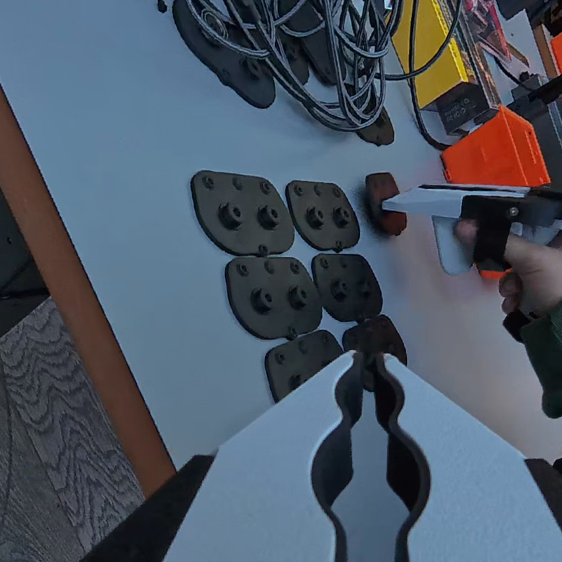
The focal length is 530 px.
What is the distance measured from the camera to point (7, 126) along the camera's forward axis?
0.256m

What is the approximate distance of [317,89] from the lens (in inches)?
17.33

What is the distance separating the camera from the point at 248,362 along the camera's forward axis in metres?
0.278

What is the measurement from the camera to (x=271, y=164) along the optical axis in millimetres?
363

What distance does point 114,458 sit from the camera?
975 mm

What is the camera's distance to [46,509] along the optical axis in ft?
2.836
